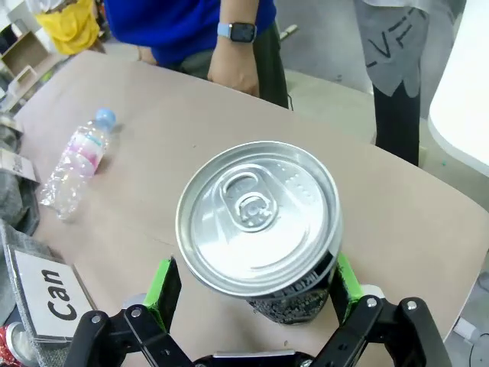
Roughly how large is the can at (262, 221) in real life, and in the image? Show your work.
Actual size ≈ 5.6 cm
Edges: (188, 183), (335, 259)
Size in pixels = √((335 − 188)² + (259 − 183)²) = 165 px
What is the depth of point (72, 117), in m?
0.489
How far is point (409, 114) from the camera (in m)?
0.808
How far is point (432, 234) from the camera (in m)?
0.181
